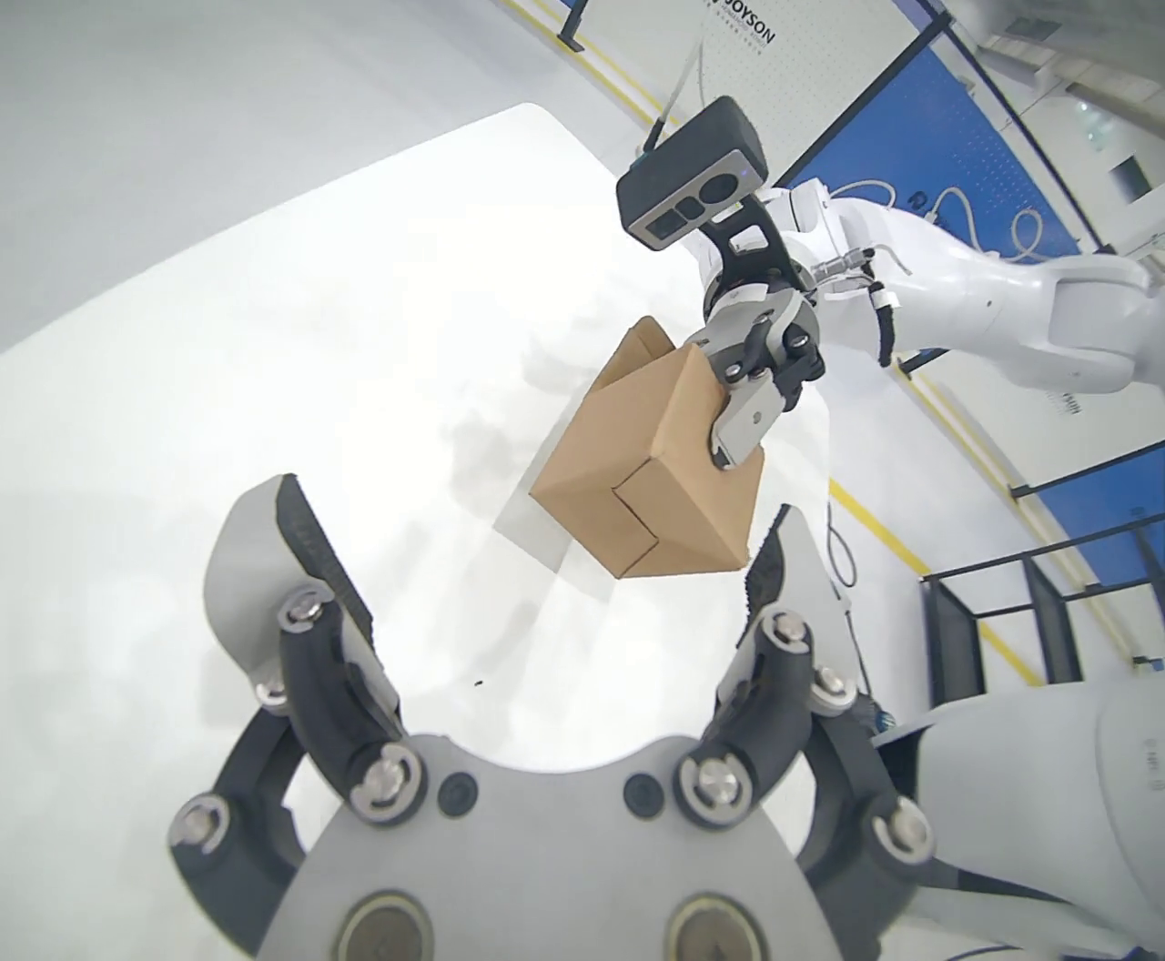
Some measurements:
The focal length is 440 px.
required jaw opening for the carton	105 mm
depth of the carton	182 mm
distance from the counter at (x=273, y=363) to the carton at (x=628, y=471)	216 mm
